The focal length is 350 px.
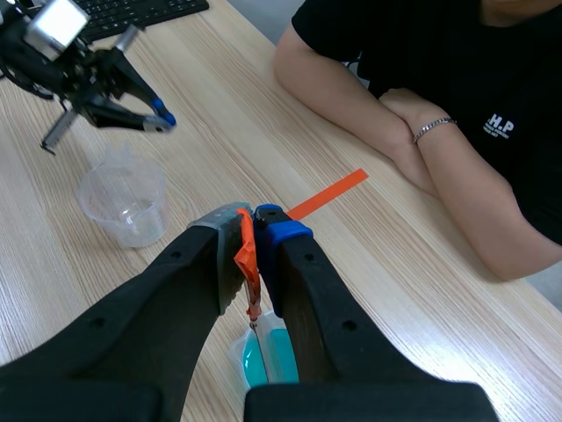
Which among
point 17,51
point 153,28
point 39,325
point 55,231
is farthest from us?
point 153,28

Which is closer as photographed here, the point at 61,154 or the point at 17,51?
the point at 17,51

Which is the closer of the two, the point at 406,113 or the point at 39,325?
the point at 39,325

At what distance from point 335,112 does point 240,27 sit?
310 millimetres

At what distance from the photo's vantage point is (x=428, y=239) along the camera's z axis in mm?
484

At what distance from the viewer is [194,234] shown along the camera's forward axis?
0.328 feet

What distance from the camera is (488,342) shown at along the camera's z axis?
1.382 ft

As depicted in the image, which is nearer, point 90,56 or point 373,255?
point 90,56

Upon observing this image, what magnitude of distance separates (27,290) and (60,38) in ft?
0.965

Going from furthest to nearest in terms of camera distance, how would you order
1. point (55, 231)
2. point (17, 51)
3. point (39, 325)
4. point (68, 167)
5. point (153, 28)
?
point (153, 28), point (68, 167), point (55, 231), point (39, 325), point (17, 51)

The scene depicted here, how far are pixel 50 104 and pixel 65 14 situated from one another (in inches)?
12.91

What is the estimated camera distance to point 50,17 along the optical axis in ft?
0.925

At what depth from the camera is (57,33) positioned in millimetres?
288

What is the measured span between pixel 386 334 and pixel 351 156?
0.889ft

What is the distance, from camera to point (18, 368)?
5.4 cm

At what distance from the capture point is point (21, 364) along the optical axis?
54 millimetres

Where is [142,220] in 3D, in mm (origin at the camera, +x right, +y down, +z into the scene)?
(-160, 12, 382)

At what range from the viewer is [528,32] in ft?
1.255

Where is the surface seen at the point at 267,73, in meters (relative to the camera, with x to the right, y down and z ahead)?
(-0.035, -0.250, 0.630)

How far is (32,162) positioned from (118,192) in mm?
165

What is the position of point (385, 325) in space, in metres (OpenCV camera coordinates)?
(0.122, 0.143, 0.422)

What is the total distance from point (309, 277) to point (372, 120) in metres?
0.486

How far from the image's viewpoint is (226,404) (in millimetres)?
365
